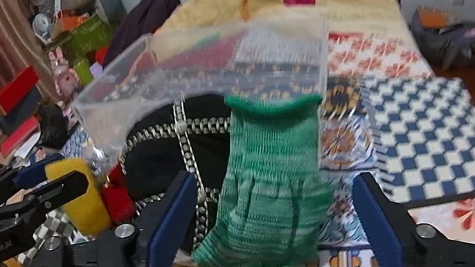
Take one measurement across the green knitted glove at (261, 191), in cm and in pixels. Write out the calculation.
Physical size ≈ 5.8 cm
Opposite edges: (223, 183), (328, 206)
Size in pixels = sqrt((328 - 223)^2 + (206 - 183)^2) = 107 px
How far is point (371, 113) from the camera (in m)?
0.254
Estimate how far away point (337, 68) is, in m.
0.427
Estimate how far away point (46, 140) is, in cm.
58.3
